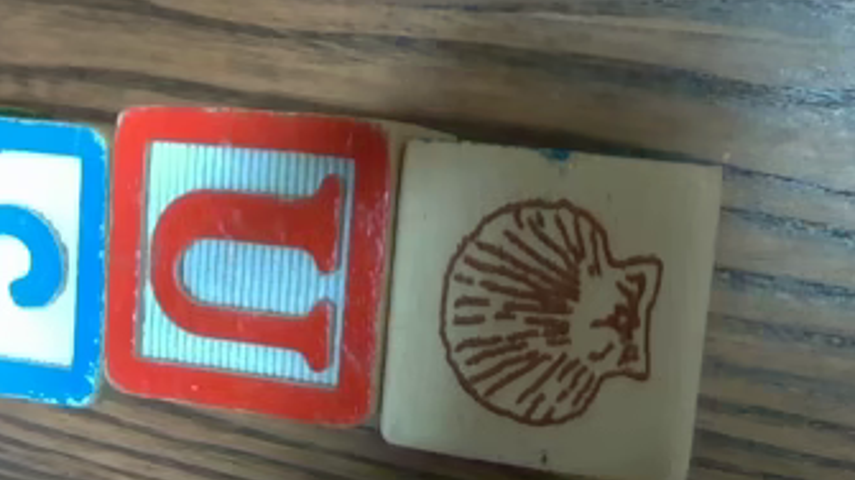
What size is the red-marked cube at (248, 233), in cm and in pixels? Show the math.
Actual size ≈ 3.0 cm
Opposite edges: (233, 407), (260, 112)
Apparent size = √((260 - 233)² + (407 - 112)²) = 296 px
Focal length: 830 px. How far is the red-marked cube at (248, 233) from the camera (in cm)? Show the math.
Distance from the camera = focal length · actual size / apparent size = 830 · 3.0 / 296 = 8.4 cm
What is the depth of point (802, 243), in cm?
10.0
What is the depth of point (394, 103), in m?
0.109
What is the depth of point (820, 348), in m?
0.100
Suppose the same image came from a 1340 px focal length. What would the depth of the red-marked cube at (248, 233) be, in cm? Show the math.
Distance from the camera = focal length · actual size / apparent size = 1340 · 3.0 / 296 = 13.6 cm
